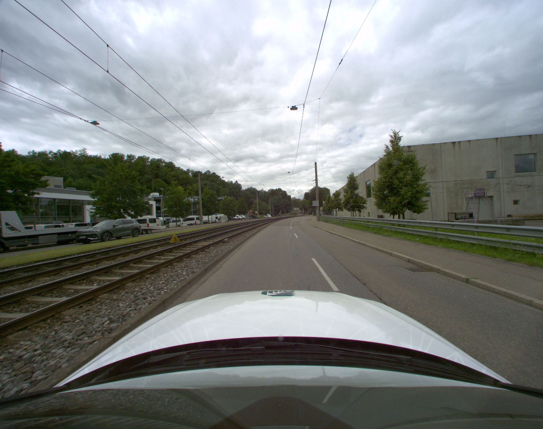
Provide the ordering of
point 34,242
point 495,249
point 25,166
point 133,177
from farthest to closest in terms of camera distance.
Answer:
point 133,177
point 25,166
point 34,242
point 495,249

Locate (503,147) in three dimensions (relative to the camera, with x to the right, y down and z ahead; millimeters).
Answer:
(20731, -5858, 18425)

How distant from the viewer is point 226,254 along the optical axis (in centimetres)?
743

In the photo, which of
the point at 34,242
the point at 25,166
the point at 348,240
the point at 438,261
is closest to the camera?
the point at 438,261

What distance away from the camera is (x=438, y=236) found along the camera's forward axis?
363 inches

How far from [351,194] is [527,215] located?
14649 millimetres

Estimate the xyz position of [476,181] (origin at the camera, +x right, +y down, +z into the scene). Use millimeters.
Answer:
(18531, -2919, 18759)

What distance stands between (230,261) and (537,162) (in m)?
27.9

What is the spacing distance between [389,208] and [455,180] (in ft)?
33.2

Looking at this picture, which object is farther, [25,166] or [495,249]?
[25,166]

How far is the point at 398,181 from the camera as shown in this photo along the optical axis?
13.6 meters

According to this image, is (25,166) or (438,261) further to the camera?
(25,166)

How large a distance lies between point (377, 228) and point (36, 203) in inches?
1077

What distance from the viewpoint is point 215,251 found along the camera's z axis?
26.4 ft

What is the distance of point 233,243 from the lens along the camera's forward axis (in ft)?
33.6

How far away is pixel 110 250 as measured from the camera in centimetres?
977

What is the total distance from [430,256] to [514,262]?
1739mm

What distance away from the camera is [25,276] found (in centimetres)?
537

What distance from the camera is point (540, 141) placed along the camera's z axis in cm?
1799

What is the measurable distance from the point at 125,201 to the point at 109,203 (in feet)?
5.67

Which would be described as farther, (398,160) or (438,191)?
(438,191)

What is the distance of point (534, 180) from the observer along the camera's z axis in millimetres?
18043

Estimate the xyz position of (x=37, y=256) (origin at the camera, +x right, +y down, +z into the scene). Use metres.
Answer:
(-9.38, 1.70, 8.03)
